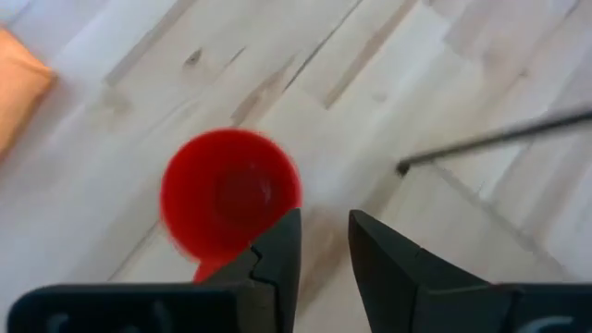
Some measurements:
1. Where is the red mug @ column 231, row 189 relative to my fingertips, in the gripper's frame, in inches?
2.7in left, 1.9in down, 5.6in forward.
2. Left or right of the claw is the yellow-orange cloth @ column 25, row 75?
Left.
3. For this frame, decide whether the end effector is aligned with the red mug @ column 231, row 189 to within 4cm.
No.
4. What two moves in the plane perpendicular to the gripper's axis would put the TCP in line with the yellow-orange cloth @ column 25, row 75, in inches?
9.6in left, 1.8in up.
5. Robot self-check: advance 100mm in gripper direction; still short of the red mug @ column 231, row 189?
Yes.
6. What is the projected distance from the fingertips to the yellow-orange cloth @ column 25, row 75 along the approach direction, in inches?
6.6in.
